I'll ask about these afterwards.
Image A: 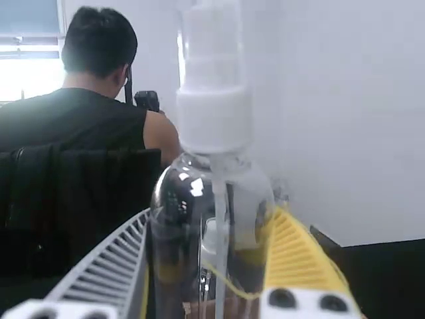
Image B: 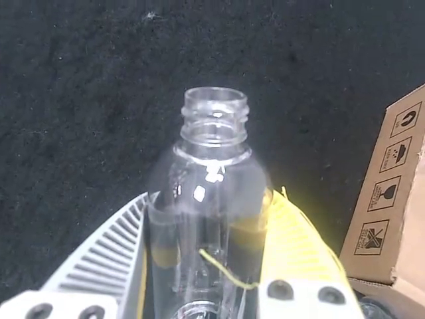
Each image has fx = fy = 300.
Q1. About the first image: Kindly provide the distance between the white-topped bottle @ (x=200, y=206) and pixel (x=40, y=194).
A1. 52.8 cm

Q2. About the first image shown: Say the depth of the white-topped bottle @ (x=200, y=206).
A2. 10.2 cm

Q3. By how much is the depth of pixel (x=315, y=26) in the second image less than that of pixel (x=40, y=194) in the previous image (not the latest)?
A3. 27.2 cm

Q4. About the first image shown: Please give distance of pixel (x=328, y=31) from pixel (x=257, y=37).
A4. 59.7 cm

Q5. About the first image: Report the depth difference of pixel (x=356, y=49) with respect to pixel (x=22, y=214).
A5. 54.4 cm

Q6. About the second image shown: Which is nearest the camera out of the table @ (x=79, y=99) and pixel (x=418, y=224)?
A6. pixel (x=418, y=224)

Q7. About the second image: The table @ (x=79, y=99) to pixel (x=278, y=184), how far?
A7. 15.0 cm

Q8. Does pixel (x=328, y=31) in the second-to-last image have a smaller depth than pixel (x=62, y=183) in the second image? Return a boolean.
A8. false

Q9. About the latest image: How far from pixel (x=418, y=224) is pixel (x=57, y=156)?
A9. 22.4 cm

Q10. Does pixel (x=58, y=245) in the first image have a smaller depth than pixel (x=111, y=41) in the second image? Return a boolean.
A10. false

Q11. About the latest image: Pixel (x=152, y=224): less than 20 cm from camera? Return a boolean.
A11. true

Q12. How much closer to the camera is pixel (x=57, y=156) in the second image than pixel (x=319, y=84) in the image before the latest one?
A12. 111.1 cm

